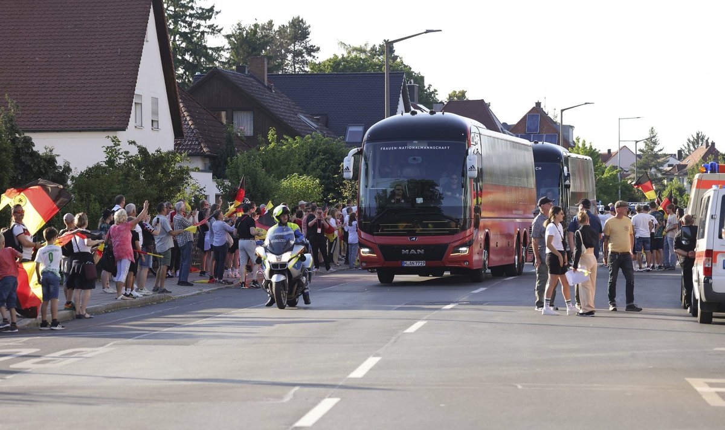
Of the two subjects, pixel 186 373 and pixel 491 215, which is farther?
pixel 491 215

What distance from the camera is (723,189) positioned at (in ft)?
49.8

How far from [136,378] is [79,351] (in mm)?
2682

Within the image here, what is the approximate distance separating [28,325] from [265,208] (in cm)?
1194

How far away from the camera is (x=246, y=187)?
118 feet

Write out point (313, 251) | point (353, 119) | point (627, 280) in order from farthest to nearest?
point (353, 119) > point (313, 251) > point (627, 280)

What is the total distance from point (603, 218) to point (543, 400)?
106 ft

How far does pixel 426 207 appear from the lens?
78.6 feet

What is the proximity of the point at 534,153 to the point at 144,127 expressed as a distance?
13950mm

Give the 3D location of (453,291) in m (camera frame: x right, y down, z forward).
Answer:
(1.83, 1.53, 22.55)

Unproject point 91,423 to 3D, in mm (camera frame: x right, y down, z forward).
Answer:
(-1988, 1525, 8234)

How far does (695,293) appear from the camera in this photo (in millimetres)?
16297

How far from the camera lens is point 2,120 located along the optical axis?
26.5m

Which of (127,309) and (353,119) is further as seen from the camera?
(353,119)

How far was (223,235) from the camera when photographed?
24.2 meters

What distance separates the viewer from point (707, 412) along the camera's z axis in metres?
8.48

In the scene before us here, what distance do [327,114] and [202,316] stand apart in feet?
195

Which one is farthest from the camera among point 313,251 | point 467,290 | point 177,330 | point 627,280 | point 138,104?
point 138,104

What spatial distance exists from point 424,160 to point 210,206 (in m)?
5.61

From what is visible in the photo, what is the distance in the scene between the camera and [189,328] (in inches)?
607

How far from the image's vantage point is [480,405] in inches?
346

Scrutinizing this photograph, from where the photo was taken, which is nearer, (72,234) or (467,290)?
(72,234)

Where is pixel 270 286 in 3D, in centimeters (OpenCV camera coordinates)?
(-153, 119, 1867)
